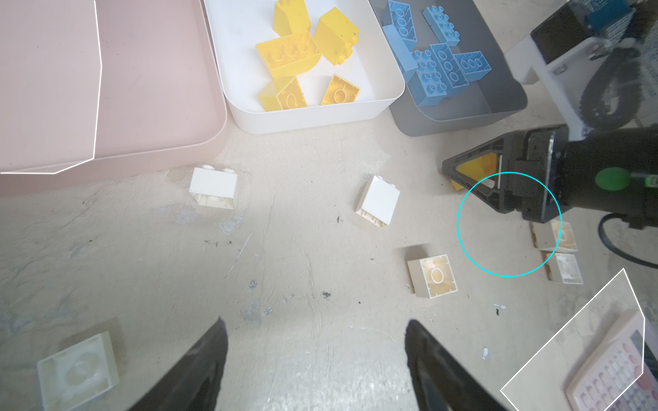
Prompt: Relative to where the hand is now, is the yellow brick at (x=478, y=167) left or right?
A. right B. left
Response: A. right

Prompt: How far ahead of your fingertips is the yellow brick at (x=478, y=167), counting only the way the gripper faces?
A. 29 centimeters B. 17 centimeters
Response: B. 17 centimeters

